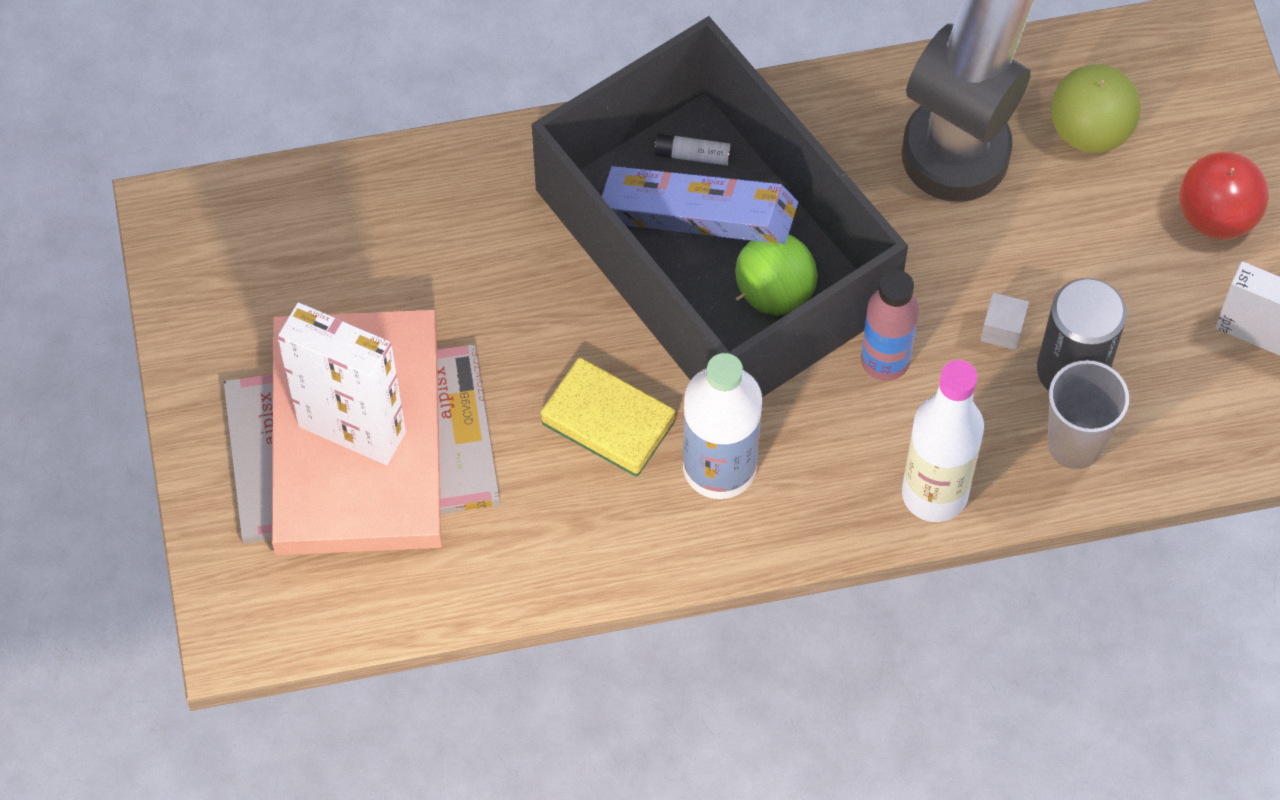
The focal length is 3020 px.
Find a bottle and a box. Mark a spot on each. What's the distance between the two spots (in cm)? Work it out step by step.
Bottle: at (944, 447), depth ≈ 256.6 cm
Box: at (700, 204), depth ≈ 273.8 cm
Difference in the image plane ≈ 29.8 cm
Depth difference = 273.8 − 256.6 = 17.2 cm
Distance = √(difference in the image plane² + depth difference²) = √(29.8² + 17.2²) = 34.4 cm
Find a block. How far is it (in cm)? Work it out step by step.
Pixel: (1004, 321)
Edge pixels: (998, 345), (1010, 297)
Apparent size = √((1010 − 998)² + (345 − 297)²) = 49 px
Physical size ≈ 4.6 cm
Depth = focal length × physical size ÷ apparent size = 3020 × 4.6 ÷ 49 = 283.5 cm
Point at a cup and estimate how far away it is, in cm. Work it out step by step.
Pixel: (1084, 412)
Edge pixels: (1086, 466), (1090, 361)
Apparent size = √((1090 − 1086)² + (466 − 361)²) = 105 px
Physical size ≈ 9.8 cm
Depth = focal length × physical size ÷ apparent size = 3020 × 9.8 ÷ 105 = 281.9 cm
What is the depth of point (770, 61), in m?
3.79
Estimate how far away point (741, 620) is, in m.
3.45
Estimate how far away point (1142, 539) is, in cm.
349.6
